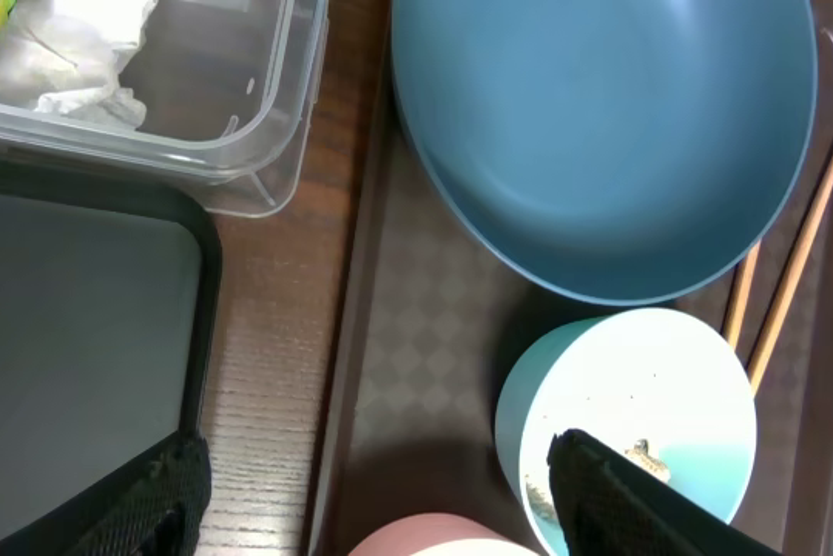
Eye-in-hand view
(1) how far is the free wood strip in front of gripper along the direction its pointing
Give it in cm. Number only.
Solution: 18.9
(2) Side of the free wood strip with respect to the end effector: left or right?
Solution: right
